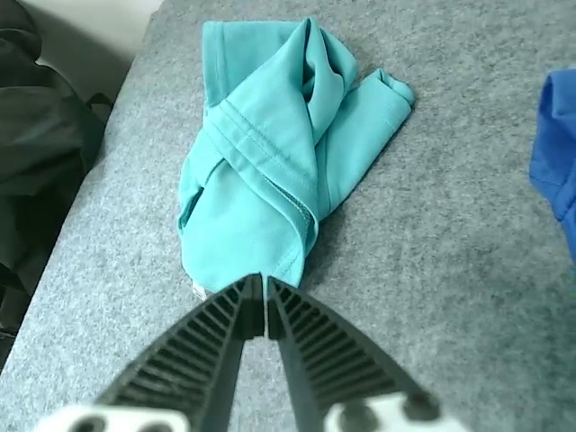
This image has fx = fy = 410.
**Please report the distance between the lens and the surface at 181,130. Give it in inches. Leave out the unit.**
15.7

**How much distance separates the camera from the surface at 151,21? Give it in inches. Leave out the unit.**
21.4

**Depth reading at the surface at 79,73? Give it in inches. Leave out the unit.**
25.8

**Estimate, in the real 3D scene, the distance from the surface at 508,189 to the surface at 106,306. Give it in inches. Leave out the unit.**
12.3

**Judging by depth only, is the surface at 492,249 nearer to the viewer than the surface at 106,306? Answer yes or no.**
yes

